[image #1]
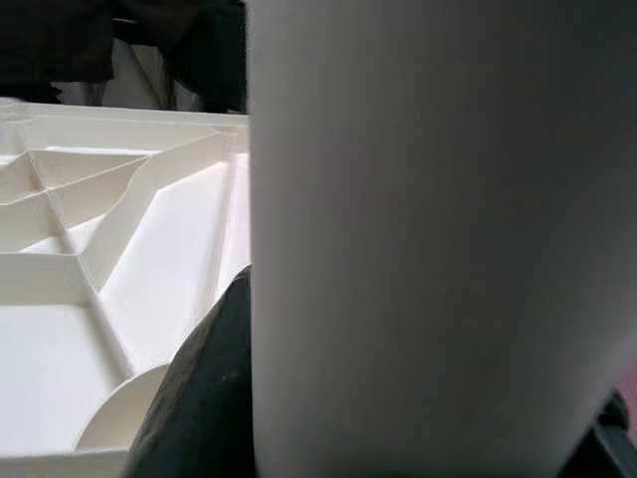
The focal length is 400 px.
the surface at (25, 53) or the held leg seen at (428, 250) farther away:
surface at (25, 53)
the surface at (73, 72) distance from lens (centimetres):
84.8
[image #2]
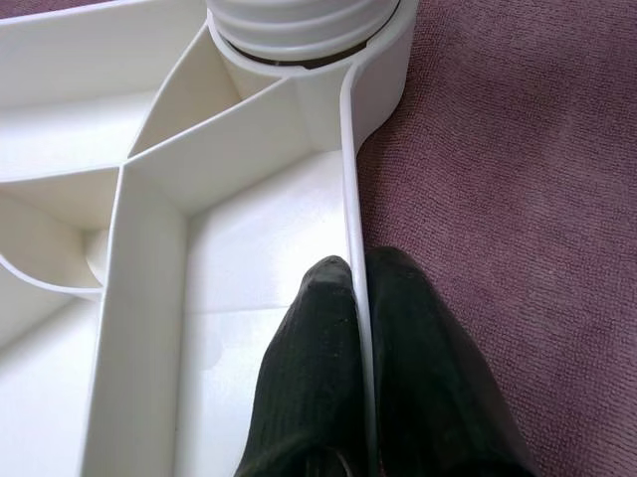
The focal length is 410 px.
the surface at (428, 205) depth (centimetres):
13.3
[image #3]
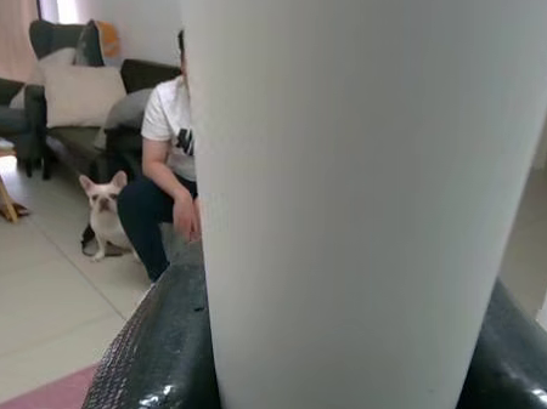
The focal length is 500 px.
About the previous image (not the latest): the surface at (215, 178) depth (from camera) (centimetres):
13.6
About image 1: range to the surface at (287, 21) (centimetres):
6.2
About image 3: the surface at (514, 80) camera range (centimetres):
4.8
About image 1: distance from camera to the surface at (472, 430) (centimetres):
6.2
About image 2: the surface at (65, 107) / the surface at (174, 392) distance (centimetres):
14.5
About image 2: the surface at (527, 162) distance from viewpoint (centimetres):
13.3
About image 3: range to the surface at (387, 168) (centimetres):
5.1
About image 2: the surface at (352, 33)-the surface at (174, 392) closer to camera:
surface at (352, 33)
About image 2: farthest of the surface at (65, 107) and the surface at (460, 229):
surface at (65, 107)
